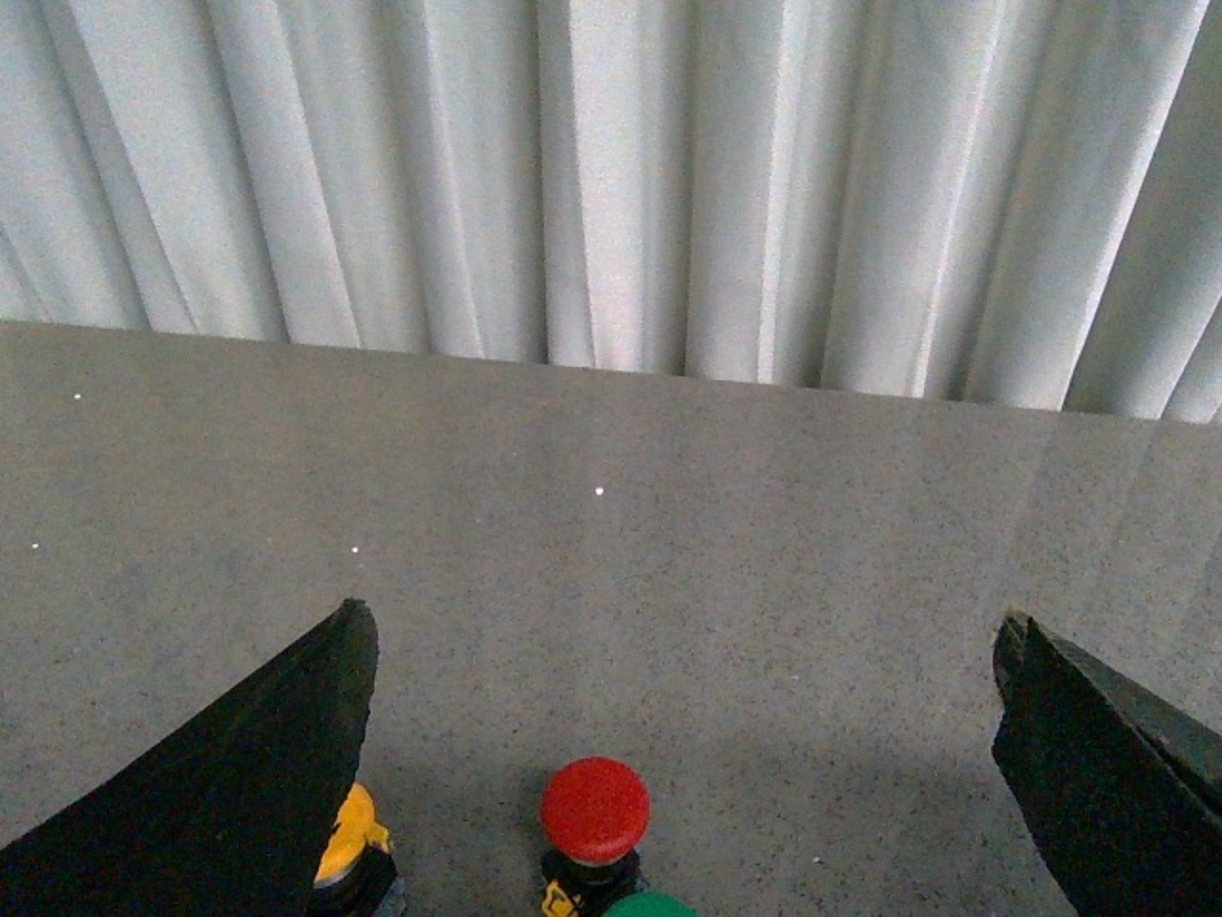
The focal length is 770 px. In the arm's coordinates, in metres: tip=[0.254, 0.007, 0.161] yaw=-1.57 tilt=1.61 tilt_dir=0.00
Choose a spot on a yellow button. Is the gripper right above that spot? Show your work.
Yellow button: at (348, 837)
Where the gripper would land: below the picture
Offset right in the picture ~ -0.095 m
Offset up in the picture ~ 0.090 m
Picture right, in the arm's axes = (cos(yaw), sin(yaw)) = (cos(-1.57), sin(-1.57)) = (0.001, -1.000)
Picture up, in the arm's axes = (-sin(yaw), cos(yaw)) = (1.000, 0.001)
Move = offset right * picture right + offset up * picture up = -0.095 * (0.001, -1.000) + 0.090 * (1.000, 0.001) = (0.090, 0.095) m
Goal = tip + move = (0.254, 0.007) + (0.090, 0.095) = (0.344, 0.102) m
Length of the move = sqrt(0.090**2 + 0.095**2) = 0.131 m
Lined up (within 0.02 m)? 0.131 >= 0.02, so no
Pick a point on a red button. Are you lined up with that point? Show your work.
Red button: at (594, 812)
Where the gripper would land: below the picture
Offset right in the picture ~ -0.011 m
Offset up in the picture ~ 0.097 m
Picture right, in the arm's axes = (cos(yaw), sin(yaw)) = (cos(-1.57), sin(-1.57)) = (0.001, -1.000)
Picture up, in the arm's axes = (-sin(yaw), cos(yaw)) = (1.000, 0.001)
Move = offset right * picture right + offset up * picture up = -0.011 * (0.001, -1.000) + 0.097 * (1.000, 0.001) = (0.097, 0.011) m
Goal = tip + move = (0.254, 0.007) + (0.097, 0.011) = (0.351, 0.018) m
Length of the move = sqrt(0.097**2 + 0.011**2) = 0.098 m
Lined up (within 0.02 m)? 0.098 >= 0.02, so no
